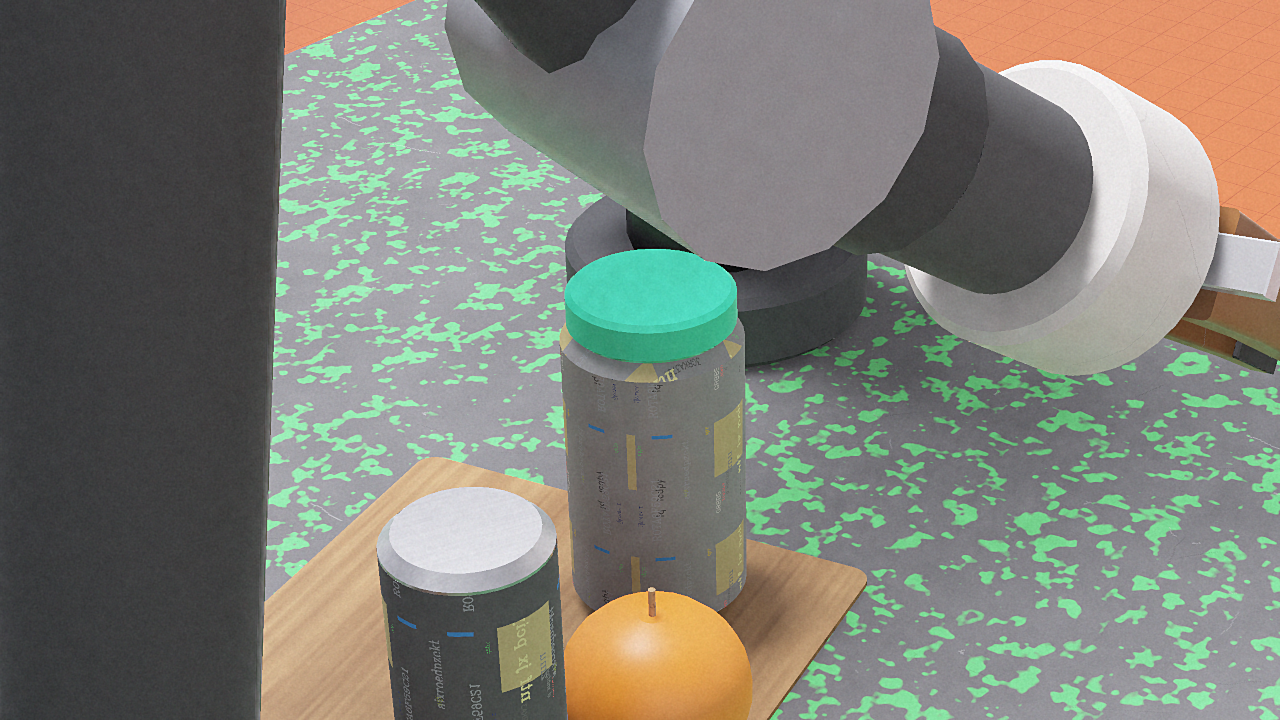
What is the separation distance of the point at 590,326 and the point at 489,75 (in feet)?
1.01

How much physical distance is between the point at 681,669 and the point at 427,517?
0.11 m

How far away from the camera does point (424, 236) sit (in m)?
1.14

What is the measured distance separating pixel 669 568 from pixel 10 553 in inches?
16.02

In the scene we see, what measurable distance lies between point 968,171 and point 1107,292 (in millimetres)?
58

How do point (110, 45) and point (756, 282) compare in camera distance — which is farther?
point (756, 282)

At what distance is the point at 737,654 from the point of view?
756 mm

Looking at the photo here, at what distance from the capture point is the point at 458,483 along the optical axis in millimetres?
937

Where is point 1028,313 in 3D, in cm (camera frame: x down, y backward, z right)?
(-1.1, -55.0, 9.4)

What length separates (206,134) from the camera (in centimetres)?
40.5

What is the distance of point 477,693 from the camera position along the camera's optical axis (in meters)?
0.67

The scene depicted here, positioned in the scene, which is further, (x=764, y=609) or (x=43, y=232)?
(x=764, y=609)

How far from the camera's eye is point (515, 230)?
113.9 cm

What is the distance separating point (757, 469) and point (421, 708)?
0.30m

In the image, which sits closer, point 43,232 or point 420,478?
point 43,232

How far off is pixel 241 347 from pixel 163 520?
36 millimetres

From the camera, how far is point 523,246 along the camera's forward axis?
44.23 inches

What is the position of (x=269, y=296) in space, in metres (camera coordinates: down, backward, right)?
(-0.012, -0.437, -0.071)

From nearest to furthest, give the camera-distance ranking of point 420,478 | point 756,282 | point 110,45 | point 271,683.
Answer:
point 110,45, point 271,683, point 420,478, point 756,282

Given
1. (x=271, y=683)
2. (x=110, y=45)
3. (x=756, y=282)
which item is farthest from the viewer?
(x=756, y=282)

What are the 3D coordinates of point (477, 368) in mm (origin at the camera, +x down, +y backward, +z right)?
(4, -1021, -73)

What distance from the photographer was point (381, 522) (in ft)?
3.00

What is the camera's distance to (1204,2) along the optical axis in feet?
10.82
